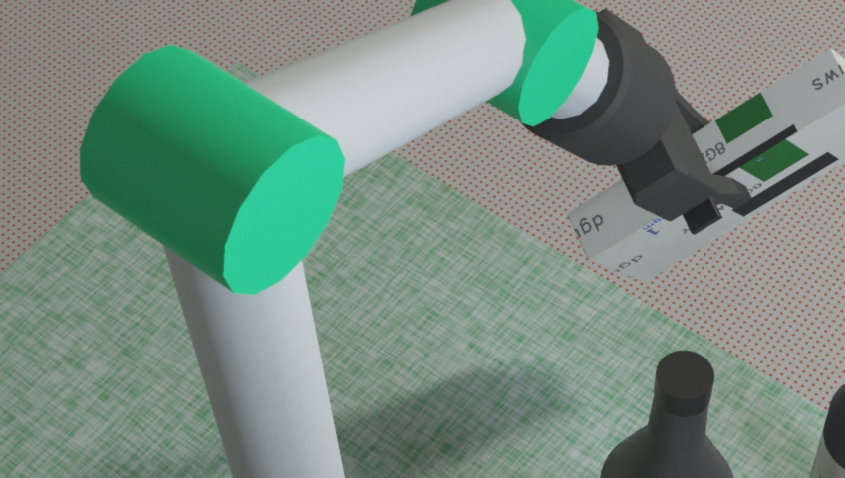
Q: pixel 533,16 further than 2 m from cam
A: no
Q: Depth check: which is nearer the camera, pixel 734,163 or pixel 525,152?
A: pixel 734,163
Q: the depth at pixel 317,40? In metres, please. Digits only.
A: 2.57
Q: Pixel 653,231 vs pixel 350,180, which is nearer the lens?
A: pixel 653,231
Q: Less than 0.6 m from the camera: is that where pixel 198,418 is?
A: no
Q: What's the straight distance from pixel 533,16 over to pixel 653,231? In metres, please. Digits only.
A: 0.31
